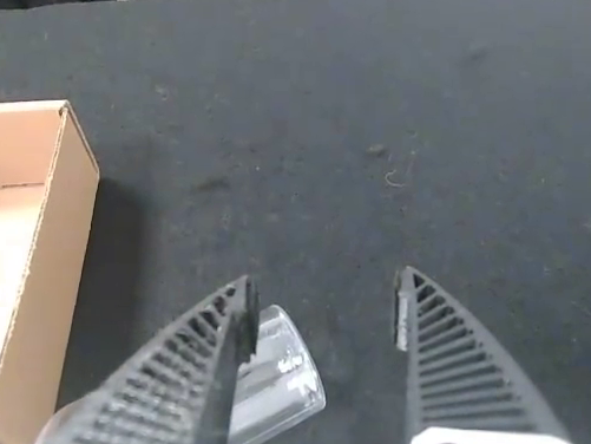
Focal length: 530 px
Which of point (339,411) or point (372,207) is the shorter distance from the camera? point (339,411)
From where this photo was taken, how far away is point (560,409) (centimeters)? about 23 cm
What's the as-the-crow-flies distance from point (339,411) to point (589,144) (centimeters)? about 21 cm
